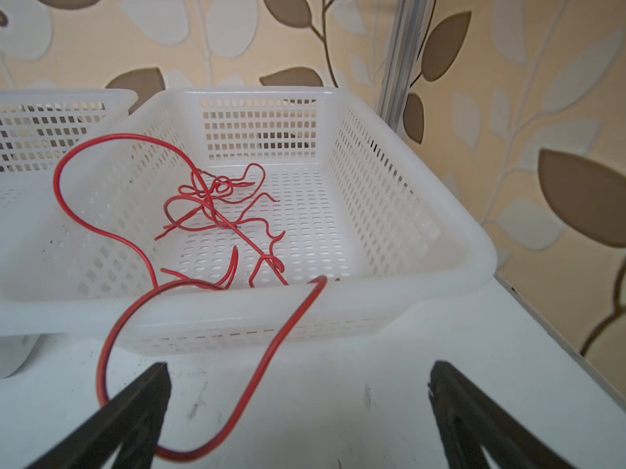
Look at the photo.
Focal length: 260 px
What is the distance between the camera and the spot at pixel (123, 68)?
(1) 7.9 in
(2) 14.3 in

2

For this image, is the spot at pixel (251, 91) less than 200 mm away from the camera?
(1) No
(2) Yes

1

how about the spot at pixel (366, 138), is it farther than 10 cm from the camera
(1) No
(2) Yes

2

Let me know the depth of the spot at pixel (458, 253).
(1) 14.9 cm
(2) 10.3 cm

1

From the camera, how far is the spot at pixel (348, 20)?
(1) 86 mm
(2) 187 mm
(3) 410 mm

3

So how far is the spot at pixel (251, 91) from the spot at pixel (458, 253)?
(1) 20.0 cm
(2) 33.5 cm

2

